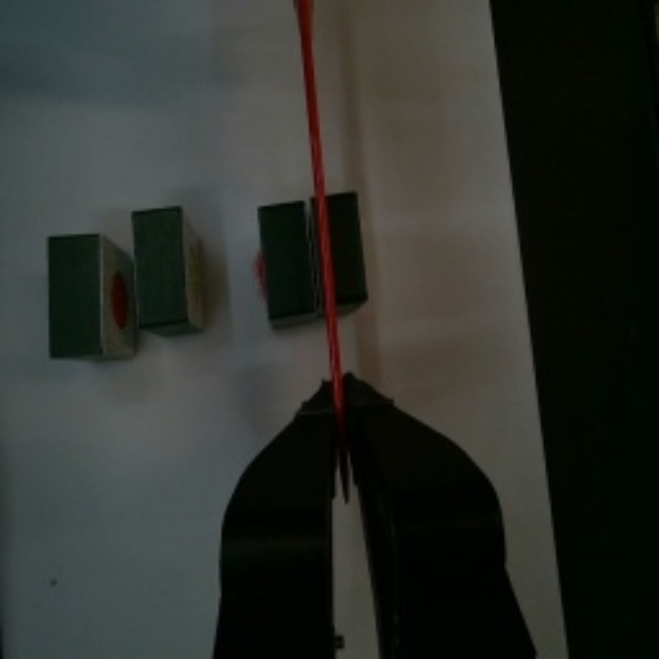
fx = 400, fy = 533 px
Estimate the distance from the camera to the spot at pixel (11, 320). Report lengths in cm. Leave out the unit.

16.4

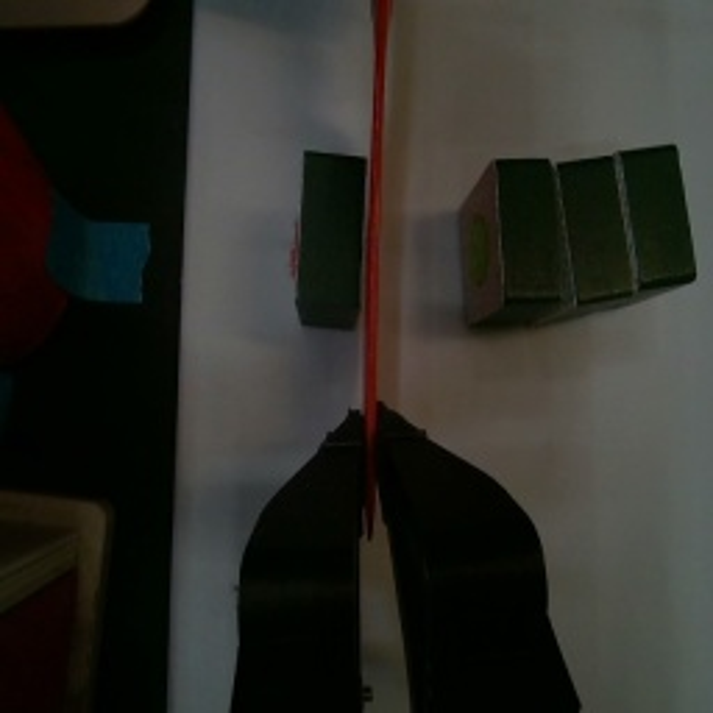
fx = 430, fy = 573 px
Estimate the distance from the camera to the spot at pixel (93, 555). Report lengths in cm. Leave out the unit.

13.9

